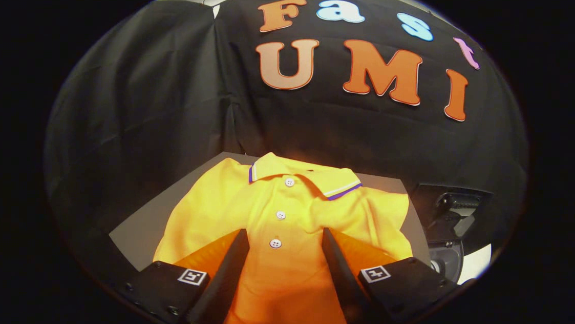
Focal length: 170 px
Input: How do point (373, 75) and point (243, 104) compare, which is closer to the camera? Tell me briefly.
Output: Point (373, 75) is the nearer one.
Input: Compute the depth difference, point (332, 149) minus point (162, 94). Tell me briefly.
Output: Looks like 0.343 metres.
Input: Verify: point (167, 204) has smaller depth from the camera than point (328, 88).
Output: yes
Input: depth from camera for point (157, 215)
Tell me briefly.
Output: I'd say 0.202 metres.
Input: What's the distance between point (373, 75) and point (167, 204)? Tell me briefly.
Output: 0.876 metres
